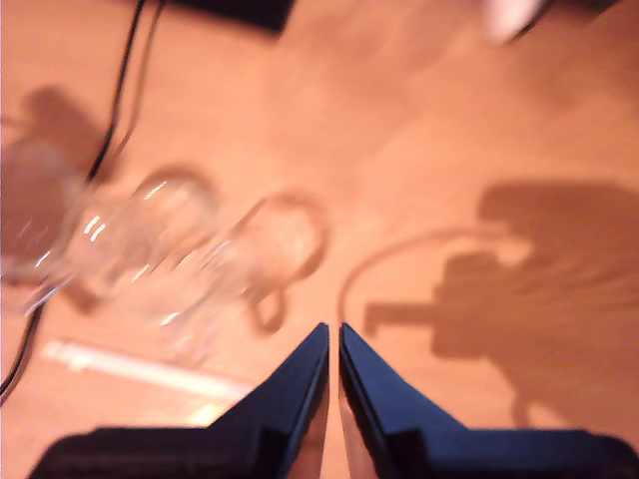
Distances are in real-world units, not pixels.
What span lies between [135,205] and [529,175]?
0.286 meters

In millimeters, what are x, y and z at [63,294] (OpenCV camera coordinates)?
(-187, 40, 326)

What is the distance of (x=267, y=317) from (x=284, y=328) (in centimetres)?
1.4

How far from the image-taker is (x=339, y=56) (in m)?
0.351

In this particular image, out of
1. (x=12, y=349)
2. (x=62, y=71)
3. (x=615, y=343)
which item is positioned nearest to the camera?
(x=615, y=343)

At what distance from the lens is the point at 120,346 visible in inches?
12.45

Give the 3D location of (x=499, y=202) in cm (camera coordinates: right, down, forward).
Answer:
(12.3, -2.7, 32.1)

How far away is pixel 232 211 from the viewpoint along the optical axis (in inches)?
13.05

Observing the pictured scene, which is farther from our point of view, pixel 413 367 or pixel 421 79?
pixel 421 79

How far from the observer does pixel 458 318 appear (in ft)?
1.007

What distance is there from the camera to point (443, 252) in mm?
317

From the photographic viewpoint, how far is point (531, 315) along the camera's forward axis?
11.98 inches

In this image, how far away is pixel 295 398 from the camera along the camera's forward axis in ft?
0.288

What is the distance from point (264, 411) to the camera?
0.083 m

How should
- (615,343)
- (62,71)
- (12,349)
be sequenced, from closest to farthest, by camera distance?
(615,343)
(12,349)
(62,71)

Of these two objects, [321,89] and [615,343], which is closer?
[615,343]

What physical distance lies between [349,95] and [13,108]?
26.4cm

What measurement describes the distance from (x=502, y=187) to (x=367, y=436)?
0.276 meters

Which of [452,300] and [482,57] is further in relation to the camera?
[482,57]

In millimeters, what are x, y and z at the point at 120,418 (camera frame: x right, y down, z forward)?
(-137, 120, 306)

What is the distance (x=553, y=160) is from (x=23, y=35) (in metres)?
0.427

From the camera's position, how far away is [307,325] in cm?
31.2

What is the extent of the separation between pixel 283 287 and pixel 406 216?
0.102 m
